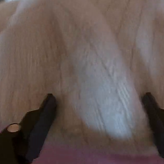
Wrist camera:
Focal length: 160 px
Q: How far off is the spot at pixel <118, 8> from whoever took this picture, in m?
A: 0.157 metres.
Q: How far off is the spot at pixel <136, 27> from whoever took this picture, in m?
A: 0.143 metres.
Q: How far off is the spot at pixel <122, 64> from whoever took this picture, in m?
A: 0.115 metres.
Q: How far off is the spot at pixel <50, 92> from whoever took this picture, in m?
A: 0.142 metres.
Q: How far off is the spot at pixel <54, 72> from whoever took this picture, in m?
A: 0.147 metres.
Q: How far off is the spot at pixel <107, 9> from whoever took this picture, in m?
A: 0.159 metres.
